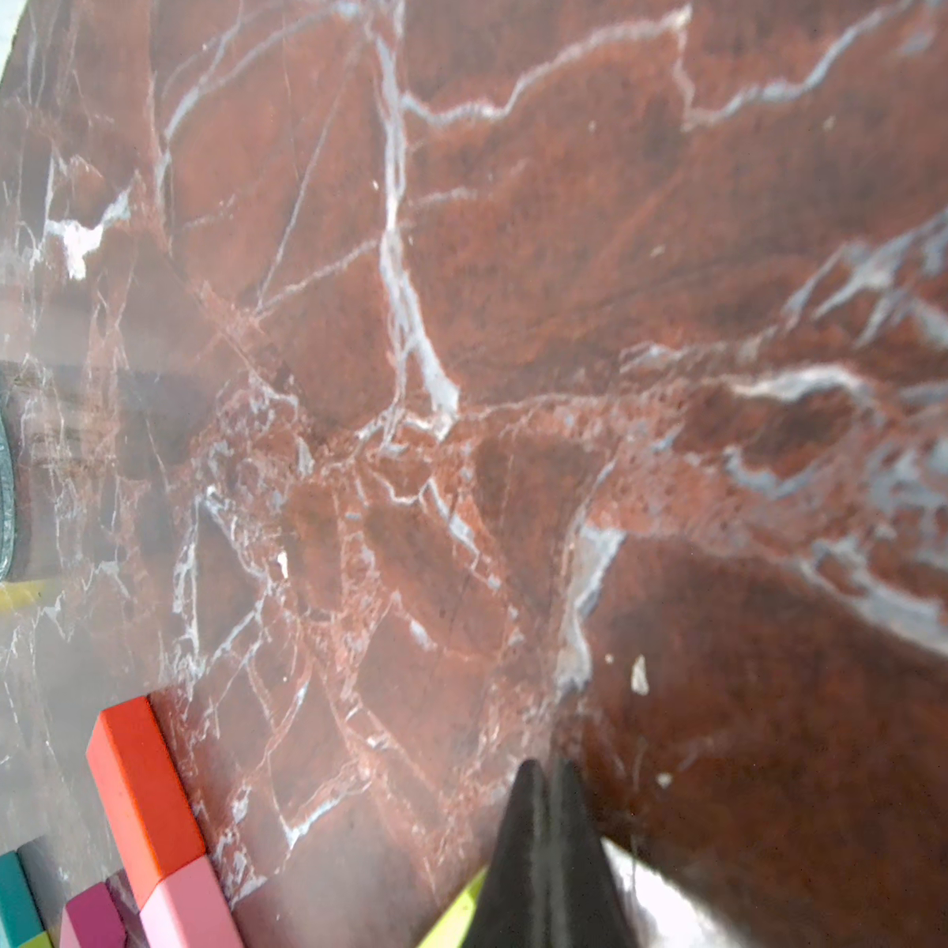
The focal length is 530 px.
Query: Which object lies further away from the lens, the red block at pixel column 158, row 837 or the teal block at pixel column 5, row 886? Format: JSON
Result: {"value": "teal block"}
Query: 13 mm wide hole, the red block at pixel column 158, row 837 pass or not
Format: JSON
Result: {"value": false}
Query: What does the red block at pixel column 158, row 837 measure lengthwise in millimetres? Format: JSON
Result: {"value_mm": 58}
Query: Range to the pink bar at pixel column 184, row 916 in millimetres? Format: JSON
Result: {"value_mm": 169}
